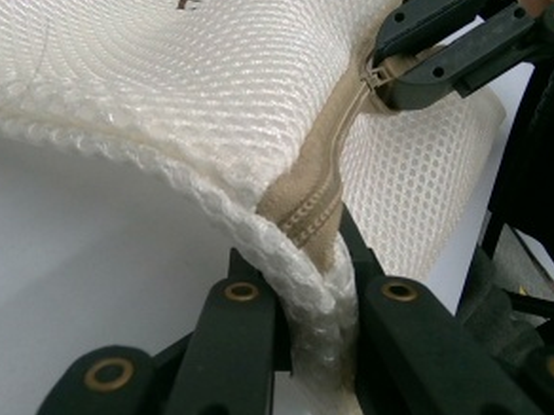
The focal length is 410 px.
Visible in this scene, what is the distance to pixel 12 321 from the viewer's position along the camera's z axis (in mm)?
87

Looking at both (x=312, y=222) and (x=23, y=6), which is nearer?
(x=312, y=222)

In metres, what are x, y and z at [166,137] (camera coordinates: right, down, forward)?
(-0.020, -0.013, 0.072)

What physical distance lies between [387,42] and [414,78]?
1.4 centimetres

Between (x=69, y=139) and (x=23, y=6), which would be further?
(x=23, y=6)

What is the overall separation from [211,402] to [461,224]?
171 millimetres

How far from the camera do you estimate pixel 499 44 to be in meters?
0.12

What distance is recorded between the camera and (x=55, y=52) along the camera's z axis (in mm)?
103

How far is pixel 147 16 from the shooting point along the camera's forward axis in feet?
0.45

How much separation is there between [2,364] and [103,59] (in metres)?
0.08

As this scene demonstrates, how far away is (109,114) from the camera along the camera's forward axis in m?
0.07

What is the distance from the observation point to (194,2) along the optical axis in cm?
16.5

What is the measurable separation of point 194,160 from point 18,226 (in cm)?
5.7

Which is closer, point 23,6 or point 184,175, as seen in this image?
point 184,175

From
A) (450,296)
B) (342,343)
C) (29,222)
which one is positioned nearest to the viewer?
(342,343)

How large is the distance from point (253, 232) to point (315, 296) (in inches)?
0.58

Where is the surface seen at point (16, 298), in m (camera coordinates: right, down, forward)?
(-0.059, 0.021, 0.089)

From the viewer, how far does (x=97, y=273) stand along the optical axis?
101mm

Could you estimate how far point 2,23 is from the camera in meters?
0.10

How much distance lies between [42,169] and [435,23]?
11.7 centimetres

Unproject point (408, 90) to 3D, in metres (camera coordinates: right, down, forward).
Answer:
(0.037, -0.034, 0.119)

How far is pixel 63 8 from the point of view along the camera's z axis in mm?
117

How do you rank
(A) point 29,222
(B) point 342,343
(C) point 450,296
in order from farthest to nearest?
(C) point 450,296, (A) point 29,222, (B) point 342,343
